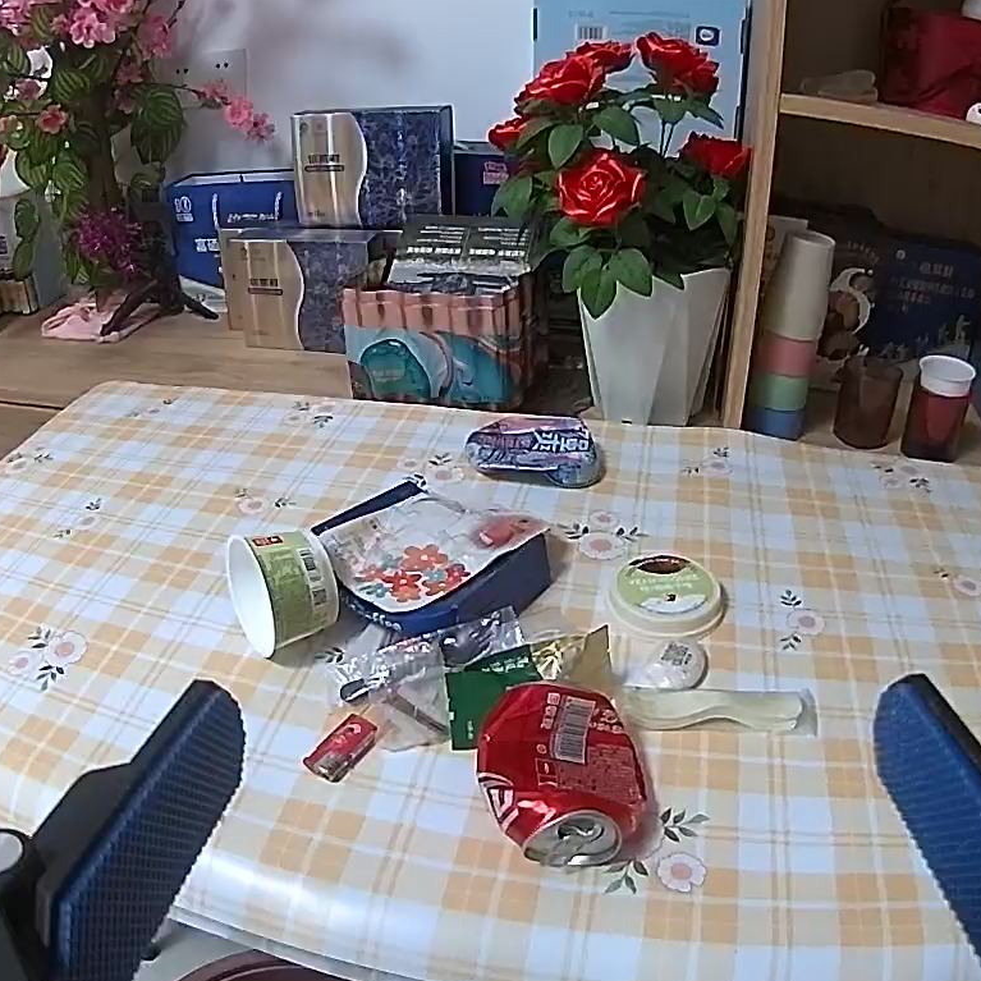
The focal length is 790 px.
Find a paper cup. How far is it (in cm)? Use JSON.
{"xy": [287, 594], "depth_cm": 48.4}
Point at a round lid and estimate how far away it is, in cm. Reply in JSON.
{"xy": [670, 599], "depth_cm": 56.3}
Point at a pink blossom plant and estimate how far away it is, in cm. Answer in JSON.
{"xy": [37, 50], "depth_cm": 91.1}
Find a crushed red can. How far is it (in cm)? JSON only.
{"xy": [557, 760], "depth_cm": 41.7}
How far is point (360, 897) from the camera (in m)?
0.36
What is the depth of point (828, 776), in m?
0.44
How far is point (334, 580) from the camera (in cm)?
51.4
